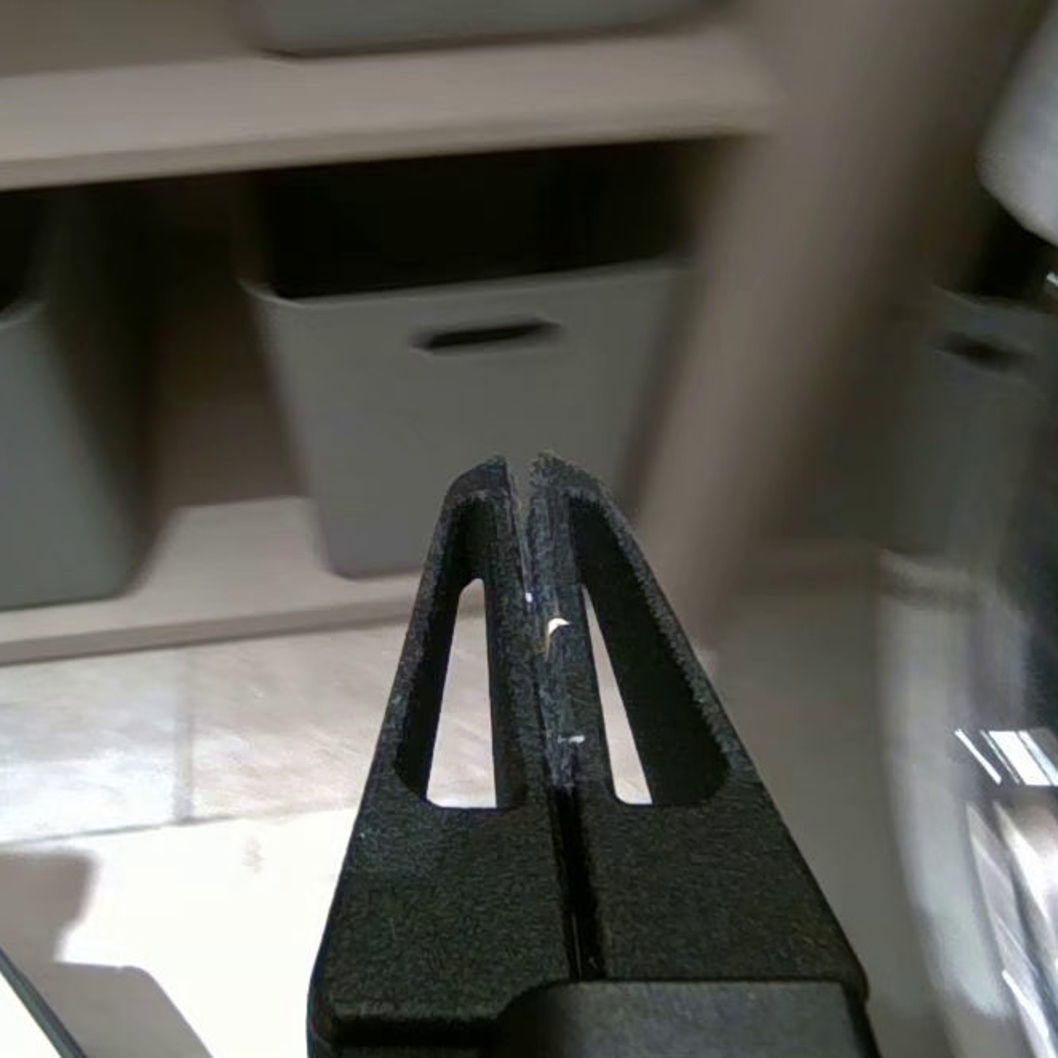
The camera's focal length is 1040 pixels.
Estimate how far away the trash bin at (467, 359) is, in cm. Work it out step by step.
Real size ≈ 22.5 cm
Endpoints: (274, 377), (661, 343)
Size in the image = sqrt((661 - 274)^2 + (377 - 343)^2) = 388 px
Distance = focal length * real size / size in the image = 1040 * 22.5 / 388 = 60.3 cm
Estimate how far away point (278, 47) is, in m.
0.489
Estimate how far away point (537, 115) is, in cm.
47.6
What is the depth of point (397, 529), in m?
0.731
